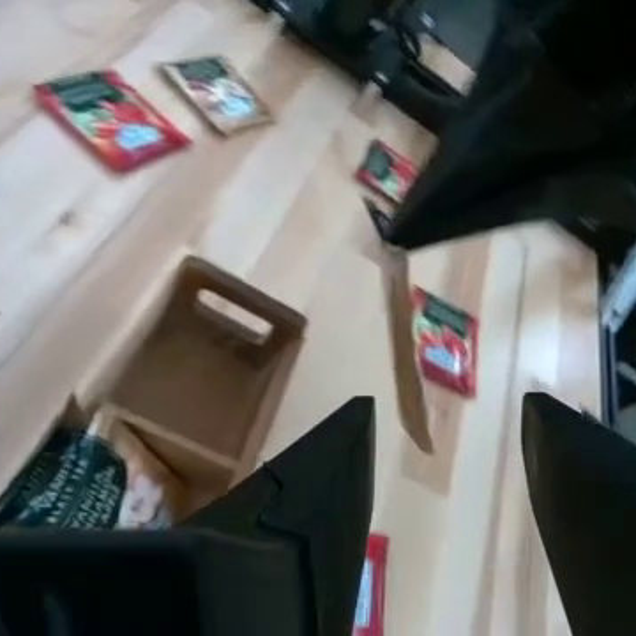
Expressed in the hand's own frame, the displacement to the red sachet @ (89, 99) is 21 cm to the left, 7 cm up and 30 cm forward.
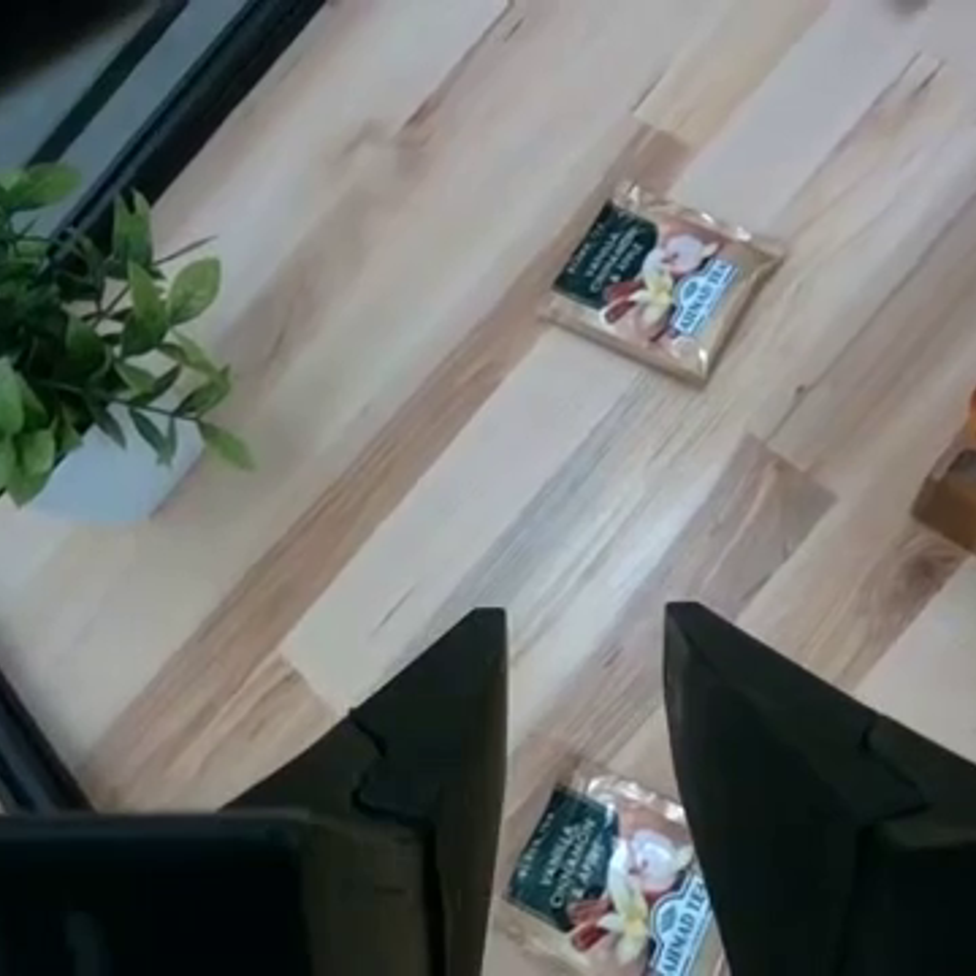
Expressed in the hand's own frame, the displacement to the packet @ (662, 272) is 5 cm to the right, 2 cm up and 25 cm forward.
